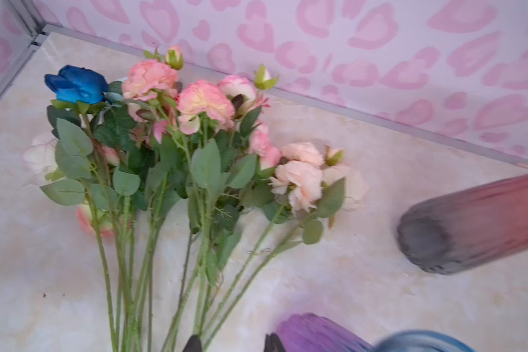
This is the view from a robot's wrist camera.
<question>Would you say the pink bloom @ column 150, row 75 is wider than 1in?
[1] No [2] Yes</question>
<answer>2</answer>
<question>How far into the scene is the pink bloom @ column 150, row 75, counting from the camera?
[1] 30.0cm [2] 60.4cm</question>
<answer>1</answer>
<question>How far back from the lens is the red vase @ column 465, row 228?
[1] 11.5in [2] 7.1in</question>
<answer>1</answer>
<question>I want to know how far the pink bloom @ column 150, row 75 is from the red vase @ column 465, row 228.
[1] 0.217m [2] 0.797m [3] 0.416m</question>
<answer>3</answer>
